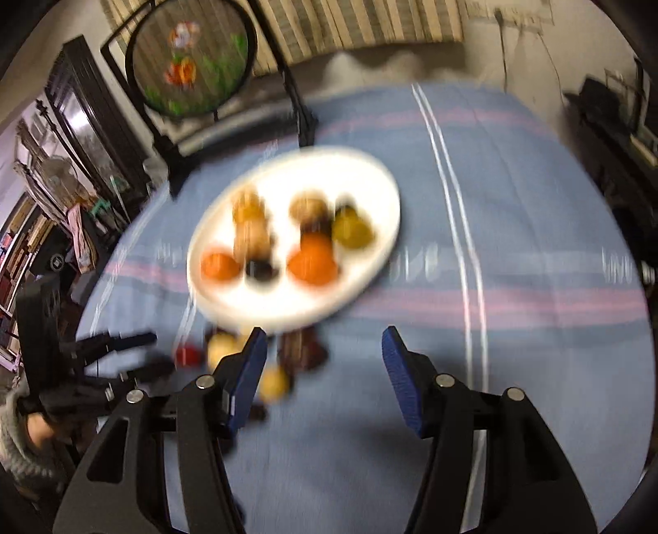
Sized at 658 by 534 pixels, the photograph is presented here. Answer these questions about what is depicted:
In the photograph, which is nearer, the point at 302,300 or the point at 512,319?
the point at 512,319

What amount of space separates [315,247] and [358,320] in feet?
0.237

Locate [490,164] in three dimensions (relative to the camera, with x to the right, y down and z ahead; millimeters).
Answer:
(203, -129, 247)

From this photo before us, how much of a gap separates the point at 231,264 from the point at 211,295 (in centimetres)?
4.1

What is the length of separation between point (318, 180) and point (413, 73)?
0.863 meters

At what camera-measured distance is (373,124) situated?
37.6cm

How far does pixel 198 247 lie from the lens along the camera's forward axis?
300mm

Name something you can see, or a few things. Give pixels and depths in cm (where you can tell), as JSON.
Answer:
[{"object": "plate", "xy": [370, 180], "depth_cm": 27.6}, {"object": "loose fruits", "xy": [273, 382], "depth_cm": 18.4}, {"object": "round embroidered screen", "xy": [189, 61]}]

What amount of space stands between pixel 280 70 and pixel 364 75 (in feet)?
2.279

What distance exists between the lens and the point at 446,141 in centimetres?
29.2

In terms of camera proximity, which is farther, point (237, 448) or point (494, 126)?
point (494, 126)

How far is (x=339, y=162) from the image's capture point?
0.312 metres

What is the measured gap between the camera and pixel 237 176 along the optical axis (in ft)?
1.425

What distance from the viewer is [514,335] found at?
0.150 meters

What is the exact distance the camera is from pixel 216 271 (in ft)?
0.834

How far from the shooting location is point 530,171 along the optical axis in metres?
0.221

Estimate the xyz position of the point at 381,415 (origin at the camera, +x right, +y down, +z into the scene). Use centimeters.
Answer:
(4.0, 10.7, 15.8)

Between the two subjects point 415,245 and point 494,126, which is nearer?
point 415,245
